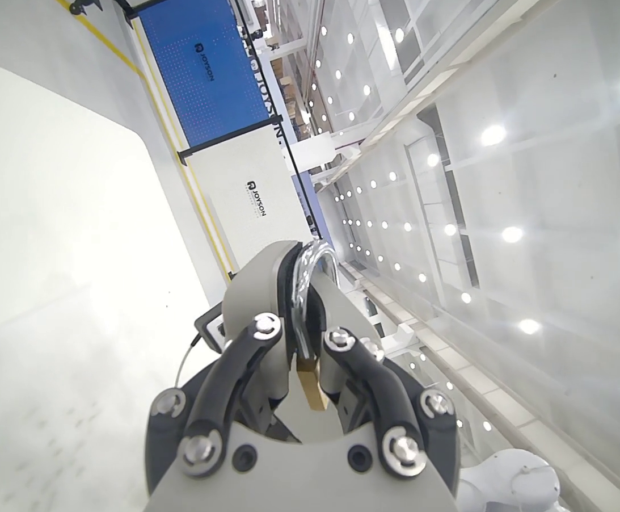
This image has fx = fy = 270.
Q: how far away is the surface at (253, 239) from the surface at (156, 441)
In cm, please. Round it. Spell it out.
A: Two hundred ninety-one centimetres.
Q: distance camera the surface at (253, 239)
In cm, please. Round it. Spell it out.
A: Two hundred ninety centimetres.
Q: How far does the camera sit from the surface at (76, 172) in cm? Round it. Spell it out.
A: Thirty-four centimetres.
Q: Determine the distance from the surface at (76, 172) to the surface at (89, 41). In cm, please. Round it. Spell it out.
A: Two hundred twenty-six centimetres.
